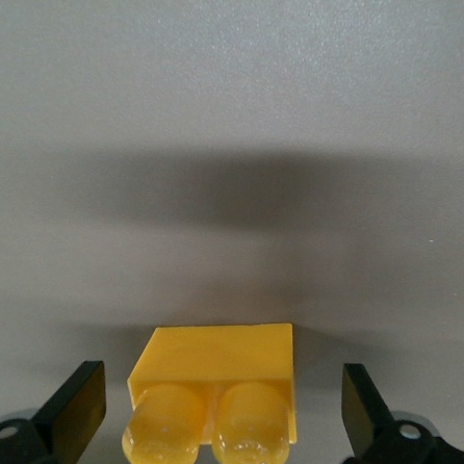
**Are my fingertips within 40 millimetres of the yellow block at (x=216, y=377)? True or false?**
True.

